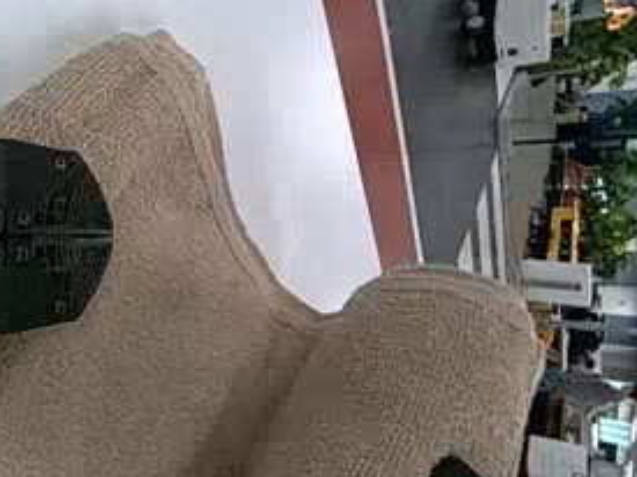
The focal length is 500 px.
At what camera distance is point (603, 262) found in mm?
9616

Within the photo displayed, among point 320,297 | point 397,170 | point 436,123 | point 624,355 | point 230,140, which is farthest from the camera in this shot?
point 624,355

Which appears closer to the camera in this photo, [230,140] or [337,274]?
[230,140]

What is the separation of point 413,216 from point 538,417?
708.0cm

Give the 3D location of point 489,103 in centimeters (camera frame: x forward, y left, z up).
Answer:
(594.1, -196.2, 156.6)

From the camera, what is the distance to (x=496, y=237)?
6.227 m

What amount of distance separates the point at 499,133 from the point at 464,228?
2109 mm

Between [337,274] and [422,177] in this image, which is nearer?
[337,274]

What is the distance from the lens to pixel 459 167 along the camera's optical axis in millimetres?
4628

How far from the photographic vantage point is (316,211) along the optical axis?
40.6 centimetres

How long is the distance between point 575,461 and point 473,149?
203.51 inches

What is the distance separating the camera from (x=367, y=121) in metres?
2.671

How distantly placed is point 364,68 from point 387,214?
33.29 inches

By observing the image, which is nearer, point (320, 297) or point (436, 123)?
point (320, 297)

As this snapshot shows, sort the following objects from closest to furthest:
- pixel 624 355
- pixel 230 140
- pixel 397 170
pixel 230 140, pixel 397 170, pixel 624 355

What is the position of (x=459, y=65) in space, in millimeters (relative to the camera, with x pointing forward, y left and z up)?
(4633, -1266, 1563)

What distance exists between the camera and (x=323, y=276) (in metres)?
0.421

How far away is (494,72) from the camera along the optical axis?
6.209 metres

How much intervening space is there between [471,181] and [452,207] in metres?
0.814

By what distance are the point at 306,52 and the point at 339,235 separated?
0.155 m

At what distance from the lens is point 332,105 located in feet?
1.382

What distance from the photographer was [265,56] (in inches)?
13.14

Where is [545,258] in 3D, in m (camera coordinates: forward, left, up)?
(7.964, -3.455, -0.301)
